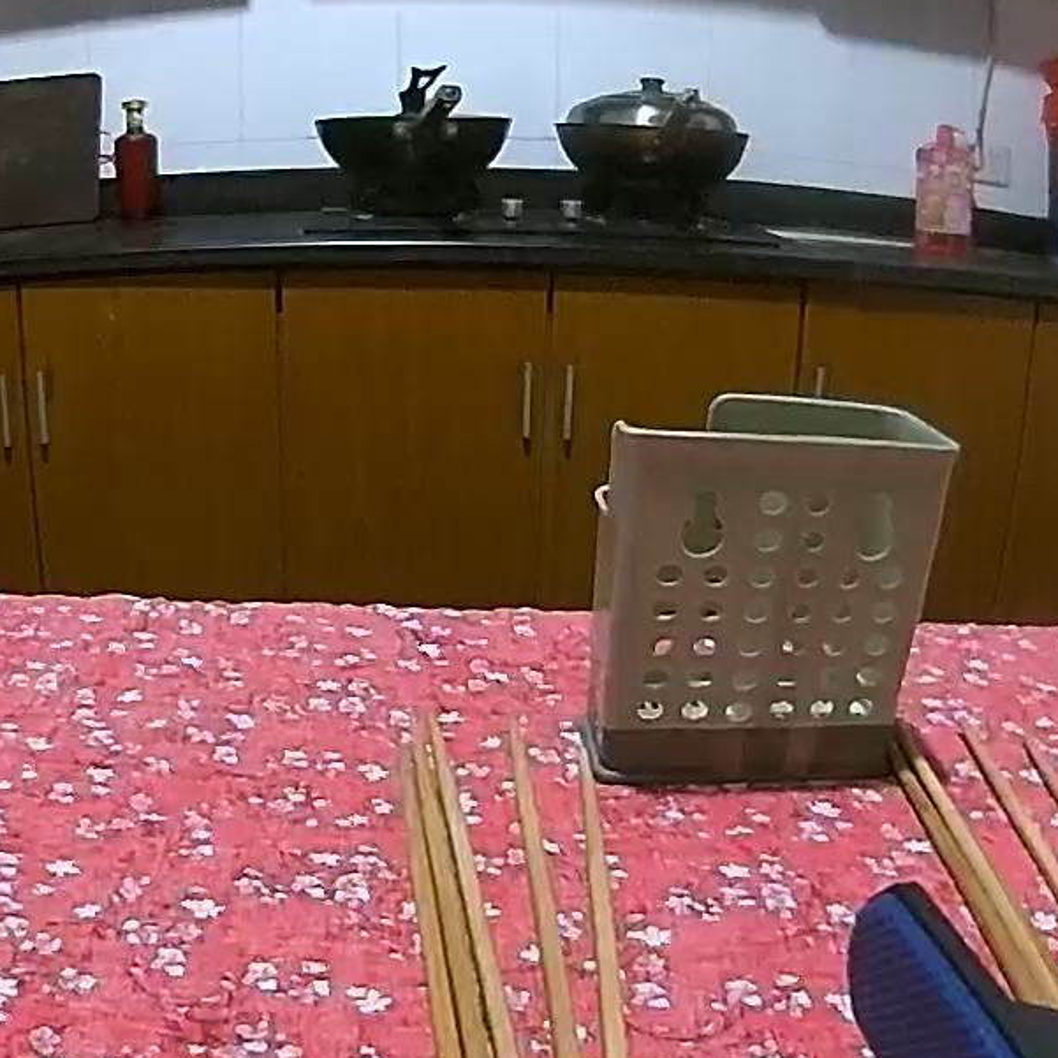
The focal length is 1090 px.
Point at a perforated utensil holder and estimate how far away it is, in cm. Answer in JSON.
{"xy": [770, 539], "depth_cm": 38.2}
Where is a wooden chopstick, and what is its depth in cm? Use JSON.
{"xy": [594, 849], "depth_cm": 37.0}
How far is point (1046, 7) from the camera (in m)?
1.771
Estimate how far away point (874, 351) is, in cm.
149.2
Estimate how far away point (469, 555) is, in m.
1.599
